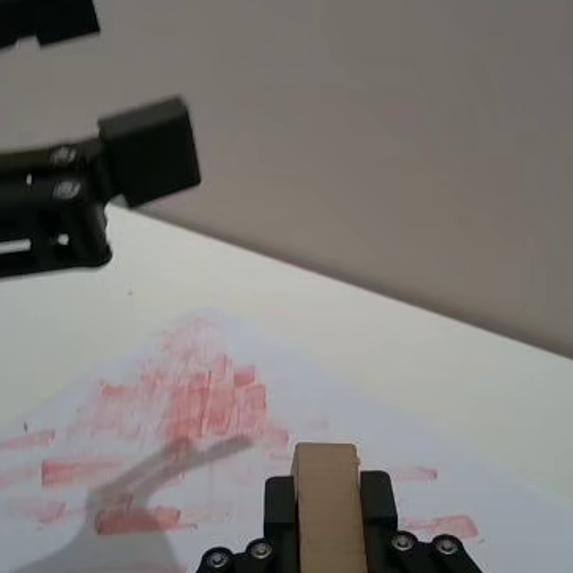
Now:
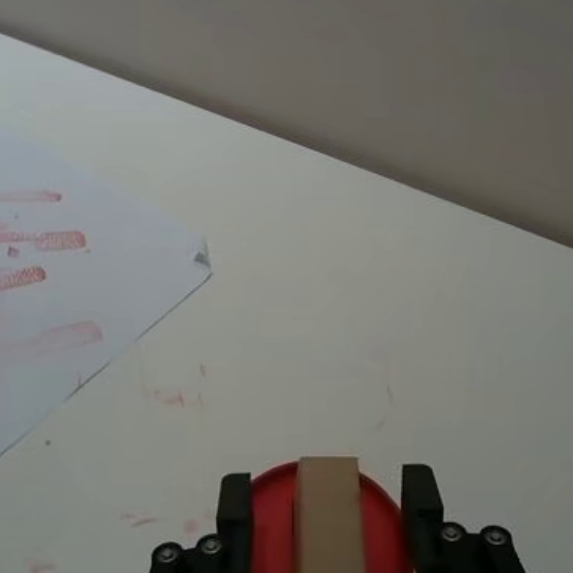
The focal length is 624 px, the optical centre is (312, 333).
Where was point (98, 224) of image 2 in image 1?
[484, 507]
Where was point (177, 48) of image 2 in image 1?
[499, 293]
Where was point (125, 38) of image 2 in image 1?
[443, 283]
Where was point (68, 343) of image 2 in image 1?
out of view
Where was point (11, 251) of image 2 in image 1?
hidden
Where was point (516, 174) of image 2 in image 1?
out of view
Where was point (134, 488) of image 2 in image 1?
out of view
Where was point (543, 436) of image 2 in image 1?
out of view
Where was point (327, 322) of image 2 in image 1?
out of view
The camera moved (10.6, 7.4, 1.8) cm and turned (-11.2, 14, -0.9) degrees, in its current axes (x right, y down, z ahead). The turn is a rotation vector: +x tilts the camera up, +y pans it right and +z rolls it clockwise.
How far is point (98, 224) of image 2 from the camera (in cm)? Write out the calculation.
Same point in image 1: (484, 507)
Lens distortion: small
Without the rotation = (484, 507) rotated by (11.2, -14, 0.9) degrees = (322, 378)
Parallax in x = 322 − 98 = 224 px
Pixels from centre = 322 − 312 = 10 px
Depth = (focal length × move right − pixels from centre × move ahead) / parallax = (624 × 10.6 − 10 × 1.8) / 224 = (6614.4 − 18) / 224 = 6596.4 / 224 = 29.4 cm
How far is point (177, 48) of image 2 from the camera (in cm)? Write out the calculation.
Same point in image 1: (499, 293)
Lens distortion: small
Without the rotation = (499, 293) rotated by (11.2, -14, 0.9) degrees = (346, 173)
Parallax in x = 346 − 177 = 169 px
Pixels from centre = 346 − 312 = 34 px
Depth = (focal length × move right − pixels from centre × move ahead) / parallax = (624 × 10.6 − 34 × 1.8) / 169 = (6614.4 − 61.2) / 169 = 6553.2 / 169 = 38.8 cm
